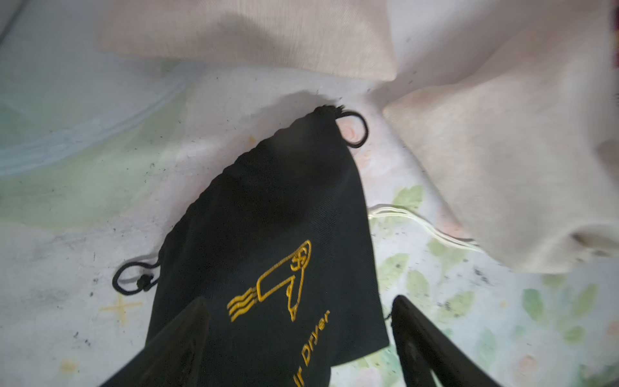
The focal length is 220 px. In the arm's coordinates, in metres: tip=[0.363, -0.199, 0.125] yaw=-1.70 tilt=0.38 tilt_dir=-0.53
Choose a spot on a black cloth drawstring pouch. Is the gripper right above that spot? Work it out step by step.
Black cloth drawstring pouch: pixel (306, 327)
Going straight down, the gripper lands at: (290, 254)
Offset right in the picture ≈ 0.013 m
Offset up in the picture ≈ -0.061 m
Picture right, in the arm's axes = (cos(yaw), sin(yaw)) = (cos(-1.70), sin(-1.70)) = (-0.129, -0.992)
Picture up, in the arm's axes = (-sin(yaw), cos(yaw)) = (0.992, -0.129)
Move = offset right × picture right + offset up × picture up = 0.013 × (-0.129, -0.992) + (-0.061) × (0.992, -0.129) = (-0.062, -0.005) m
Target = tip + move = (0.363, -0.199) + (-0.062, -0.005) = (0.301, -0.204) m
Distance to move = √((-0.062)² + (-0.005)²) = 0.062 m
Lined up (within 0.02 m)? 0.062 ≥ 0.02, so no
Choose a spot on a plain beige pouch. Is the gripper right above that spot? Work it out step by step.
Plain beige pouch: pixel (504, 134)
Going straight down, the gripper lands at: (290, 254)
Offset right in the picture ≈ 0.161 m
Offset up in the picture ≈ 0.077 m
Picture right, in the arm's axes = (cos(yaw), sin(yaw)) = (cos(-1.70), sin(-1.70)) = (-0.129, -0.992)
Picture up, in the arm's axes = (-sin(yaw), cos(yaw)) = (0.992, -0.129)
Move = offset right × picture right + offset up × picture up = 0.161 × (-0.129, -0.992) + 0.077 × (0.992, -0.129) = (0.056, -0.170) m
Target = tip + move = (0.363, -0.199) + (0.056, -0.170) = (0.419, -0.369) m
Distance to move = √(0.056² + (-0.170)²) = 0.179 m
Lined up (within 0.02 m)? 0.179 ≥ 0.02, so no
